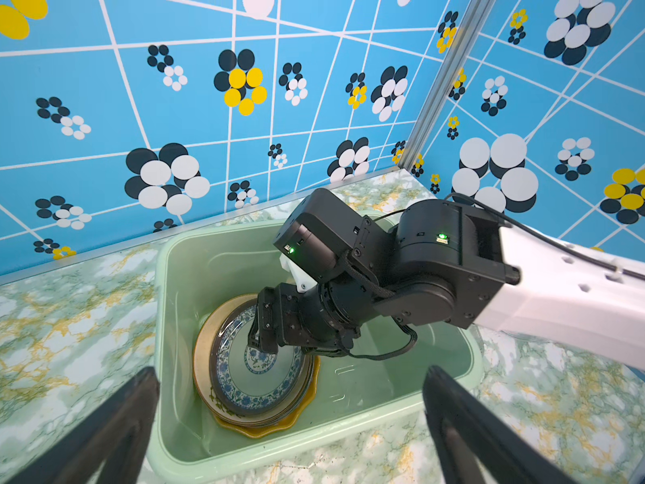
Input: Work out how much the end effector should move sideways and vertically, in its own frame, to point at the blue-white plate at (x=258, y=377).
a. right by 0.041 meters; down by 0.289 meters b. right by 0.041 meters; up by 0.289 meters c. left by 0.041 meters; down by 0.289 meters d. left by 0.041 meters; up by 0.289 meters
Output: c
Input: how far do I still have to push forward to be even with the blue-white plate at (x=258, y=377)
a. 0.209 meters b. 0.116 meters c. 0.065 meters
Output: a
